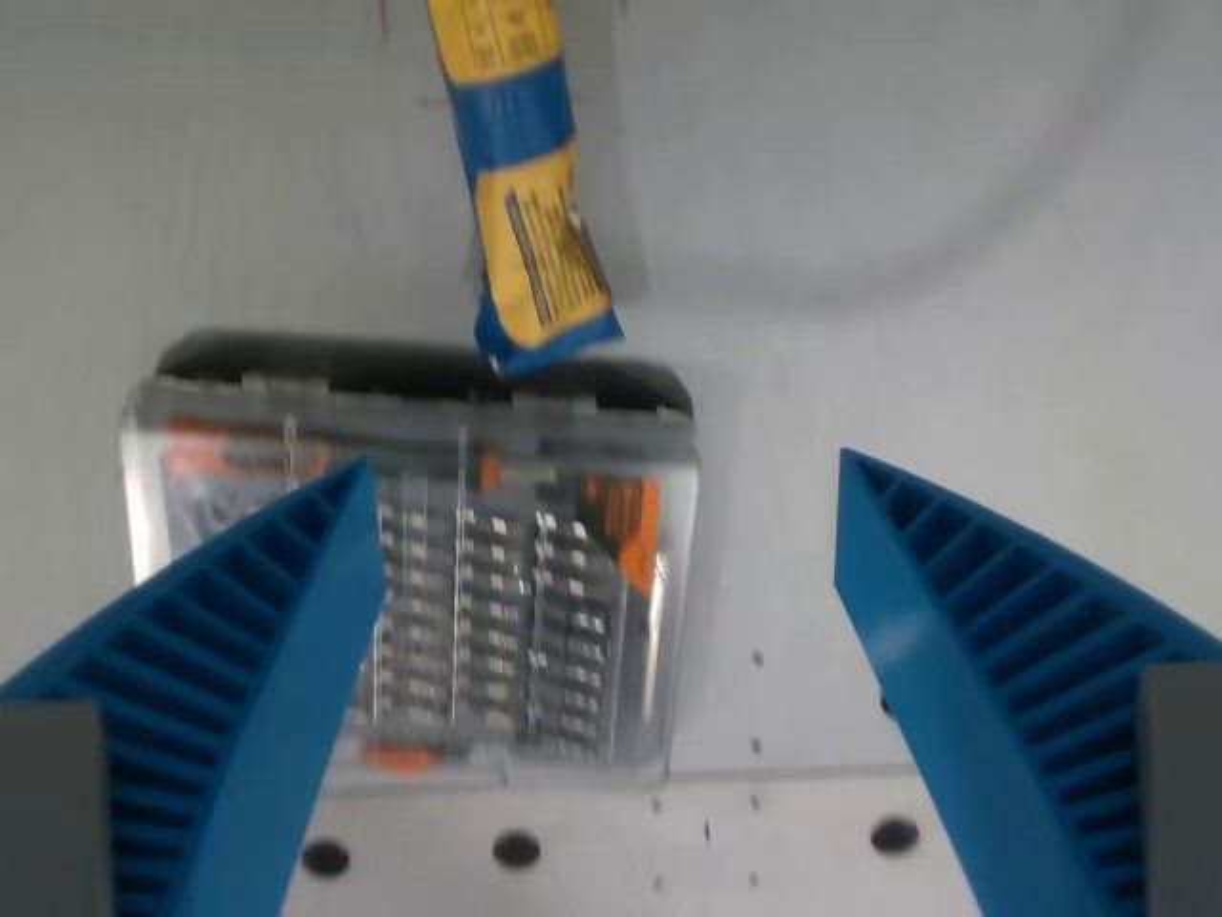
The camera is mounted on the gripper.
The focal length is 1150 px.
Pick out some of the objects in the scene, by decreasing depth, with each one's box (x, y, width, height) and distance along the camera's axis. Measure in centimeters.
- clear plastic toolbox: [122, 334, 577, 447], 35.6 cm
- blue and yellow packet: [430, 0, 192, 374], 31.7 cm

